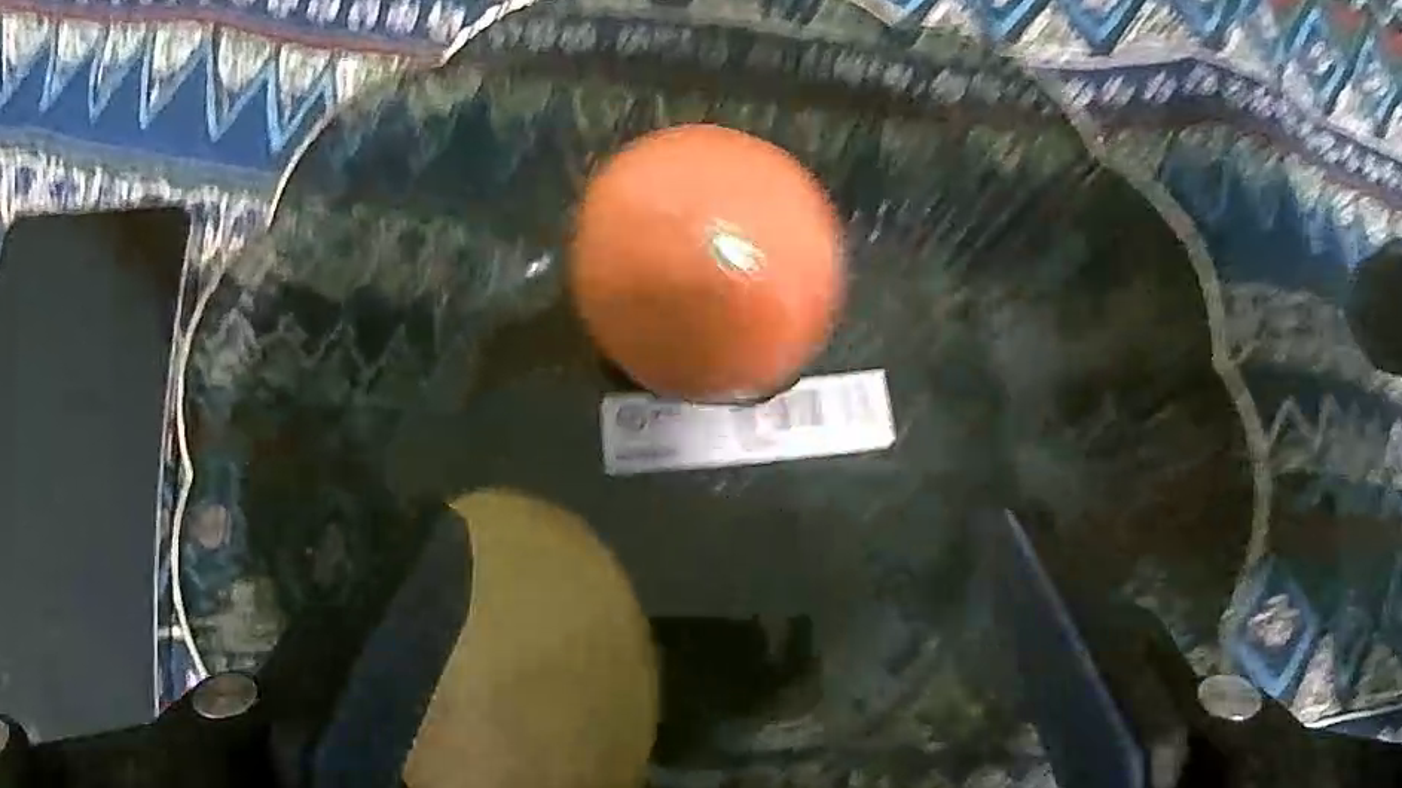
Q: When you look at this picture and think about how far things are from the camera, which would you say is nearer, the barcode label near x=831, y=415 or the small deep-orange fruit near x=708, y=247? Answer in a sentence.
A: Comparing the barcode label near x=831, y=415 with the small deep-orange fruit near x=708, y=247, the nearer to the camera is the small deep-orange fruit.
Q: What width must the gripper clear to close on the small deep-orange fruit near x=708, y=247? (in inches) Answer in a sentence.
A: Edge to edge, the small deep-orange fruit near x=708, y=247 spans 2 inches.
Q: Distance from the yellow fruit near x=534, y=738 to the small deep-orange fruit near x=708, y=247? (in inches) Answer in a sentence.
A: Measured point to point, the small deep-orange fruit near x=708, y=247 and the yellow fruit near x=534, y=738 are 4 inches apart.
